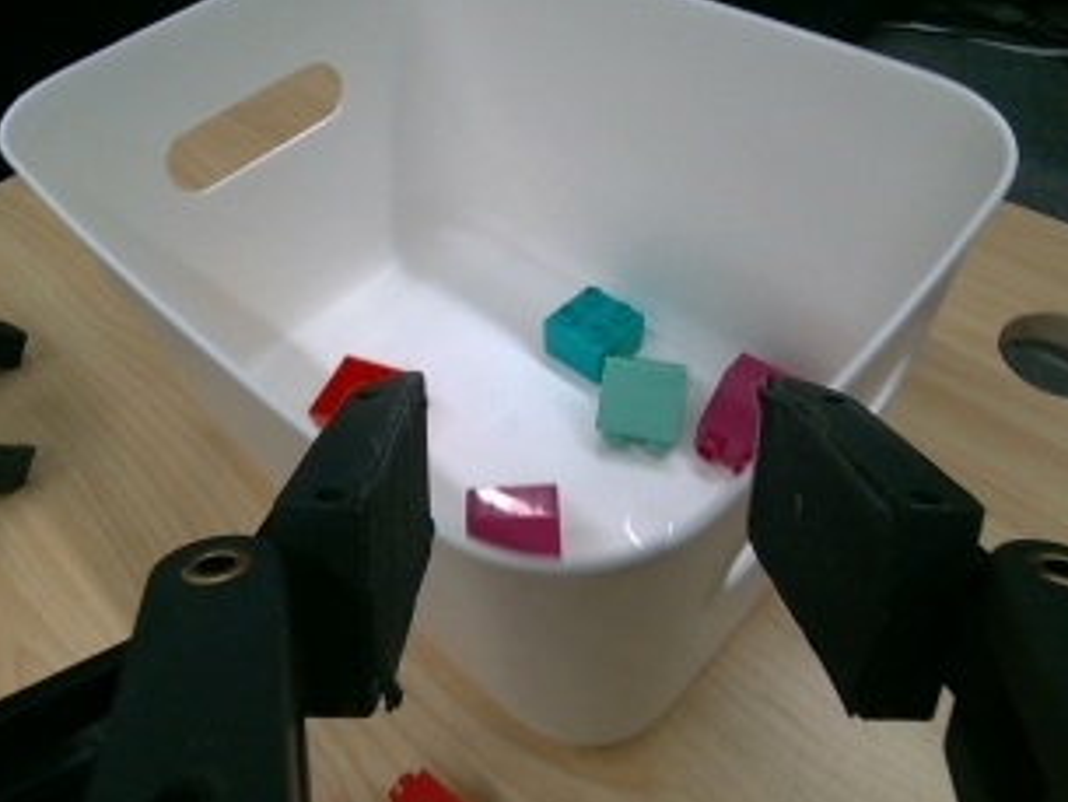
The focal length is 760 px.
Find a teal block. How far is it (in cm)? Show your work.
Position in the image: (642, 390)
Endpoints: (599, 398), (679, 408)
Span in pixels = √((679 - 599)² + (408 - 398)²) = 81 px
Actual span ≈ 3.1 cm
Distance from the camera = focal length · actual span / span in pixels = 760 · 3.1 / 81 = 29.1 cm
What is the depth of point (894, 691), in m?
0.076
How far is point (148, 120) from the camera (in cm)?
27.3
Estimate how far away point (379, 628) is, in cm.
7.7
